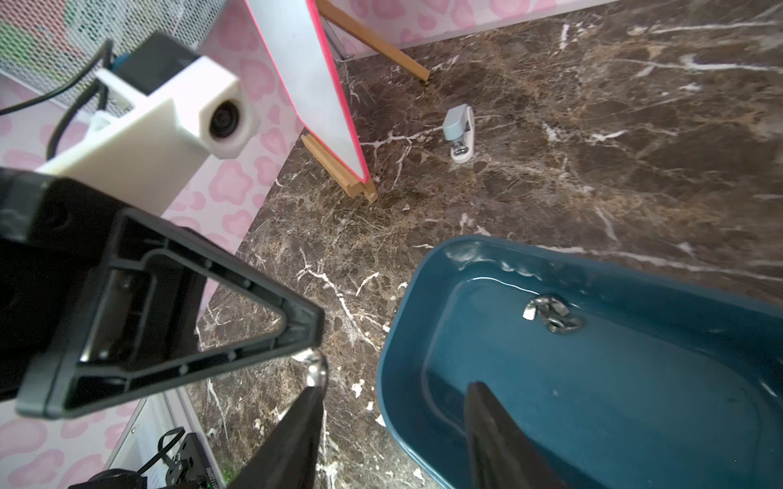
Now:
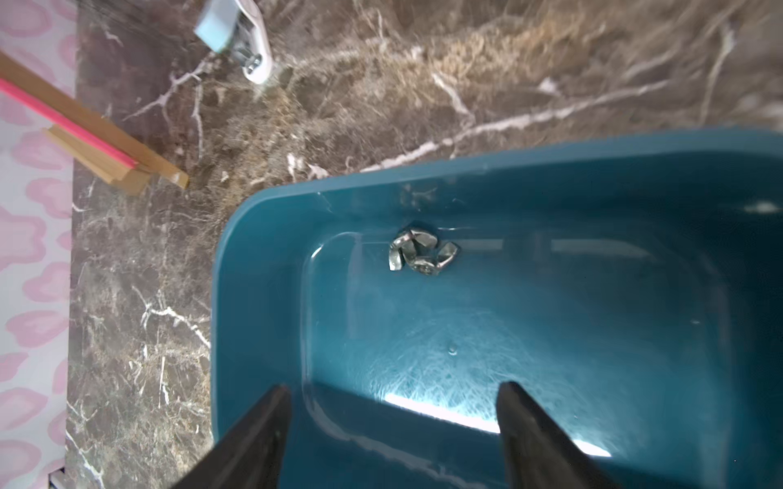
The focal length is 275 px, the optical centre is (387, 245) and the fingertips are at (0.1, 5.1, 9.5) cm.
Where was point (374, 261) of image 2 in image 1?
[513, 306]
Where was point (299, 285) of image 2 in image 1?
[446, 300]
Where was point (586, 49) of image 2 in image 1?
[722, 236]
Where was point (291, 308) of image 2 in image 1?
[437, 312]
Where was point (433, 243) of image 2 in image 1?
[564, 312]
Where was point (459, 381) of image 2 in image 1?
[554, 415]
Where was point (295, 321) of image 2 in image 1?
[432, 322]
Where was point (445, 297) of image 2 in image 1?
[562, 353]
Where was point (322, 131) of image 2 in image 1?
[496, 209]
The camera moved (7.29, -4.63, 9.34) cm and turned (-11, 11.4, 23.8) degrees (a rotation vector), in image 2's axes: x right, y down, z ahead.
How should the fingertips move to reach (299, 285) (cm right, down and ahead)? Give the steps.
Match in image 1: (446, 300)
Lens distortion: small
With the camera's turn undone = (446, 300) rotated by (11, -11.4, -23.8) degrees = (397, 231)
Disparity in x = 397 − 299 = 98 px
Pixels from centre = 397 − 387 = 10 px
Depth = (focal length × move right − pixels from centre × move ahead) ÷ disparity = (275 × 7.29 − 10 × 9.34) ÷ 98 = (2004.75 − 93.4) ÷ 98 = 1911.35 ÷ 98 = 19.5 cm
Right of the camera = (x − centre x) × depth ÷ focal length = (299 − 387) × 19.5 ÷ 275 = -6.2 cm
Down from the camera = (y − centre y) × depth ÷ focal length = (285 − 245) × 19.5 ÷ 275 = 2.8 cm
From the fingertips = (right, down, depth) − fingertips = (-6.2, 2.8, 19.5) − (0.1, 5.1, 9.5) = (-6.3, -2.3, 10.0) cm
Is that point where the fingertips would close? no
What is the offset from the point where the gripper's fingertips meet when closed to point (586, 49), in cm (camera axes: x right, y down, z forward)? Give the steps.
Match in image 1: (722, 236)
Lens distortion: small, but non-square pixels can throw off triangulation
Depth by eye ≈ 13.5 cm
Right of the camera ≈ 9.8 cm
Down from the camera ≈ -9.0 cm
From the fingertips = (right, down, depth) − fingertips = (9.8, -9.0, 13.5) − (0.1, 5.1, 9.5) = (9.7, -14.1, 4.0) cm
Is that point where the fingertips would close? no
